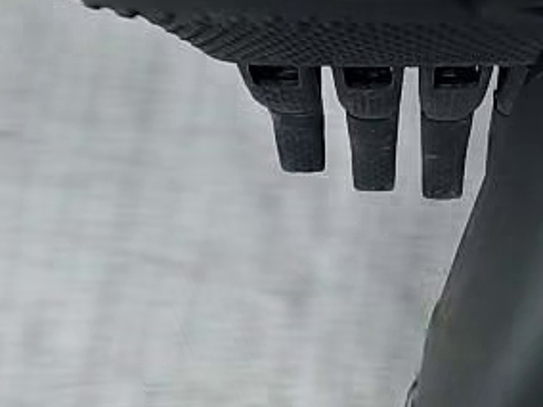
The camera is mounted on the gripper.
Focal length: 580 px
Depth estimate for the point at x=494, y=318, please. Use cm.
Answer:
approximately 7.5 cm
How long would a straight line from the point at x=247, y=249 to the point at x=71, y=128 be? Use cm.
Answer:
approximately 23.0 cm
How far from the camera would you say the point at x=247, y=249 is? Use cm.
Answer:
approximately 63.8 cm
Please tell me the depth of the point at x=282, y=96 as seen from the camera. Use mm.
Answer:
approximately 126 mm
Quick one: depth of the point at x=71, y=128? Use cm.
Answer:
approximately 69.0 cm
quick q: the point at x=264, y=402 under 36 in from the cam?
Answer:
yes
